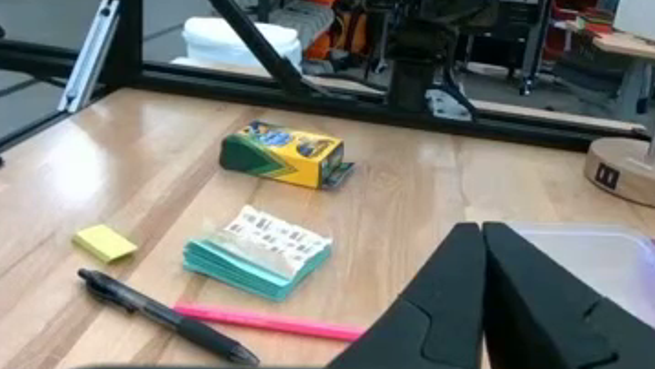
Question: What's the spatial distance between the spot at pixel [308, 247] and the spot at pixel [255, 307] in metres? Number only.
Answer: 0.065

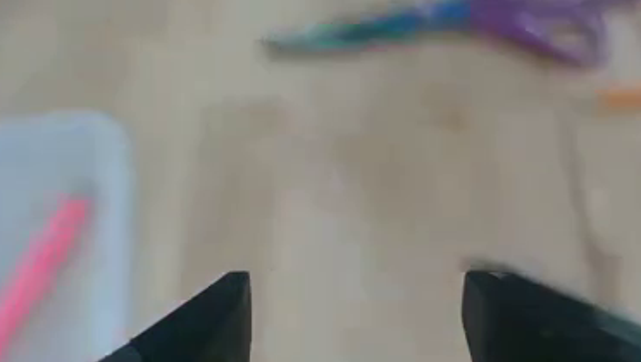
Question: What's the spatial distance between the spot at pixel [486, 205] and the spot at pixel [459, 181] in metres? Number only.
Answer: 0.017

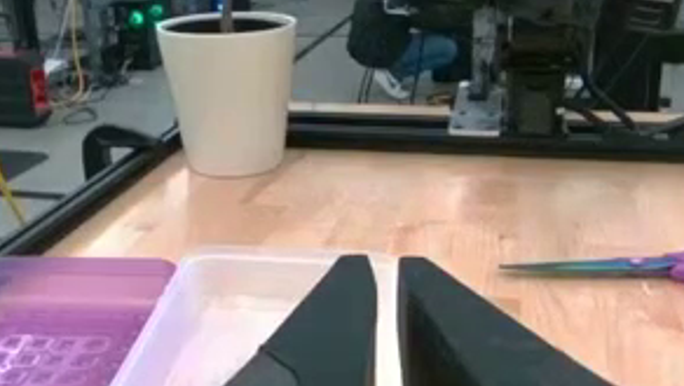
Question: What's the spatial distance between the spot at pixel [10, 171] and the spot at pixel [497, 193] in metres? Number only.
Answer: 3.113

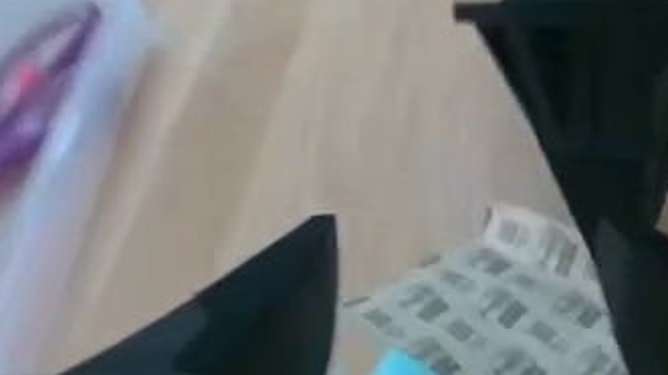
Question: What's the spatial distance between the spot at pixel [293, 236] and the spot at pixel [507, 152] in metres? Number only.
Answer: 0.138

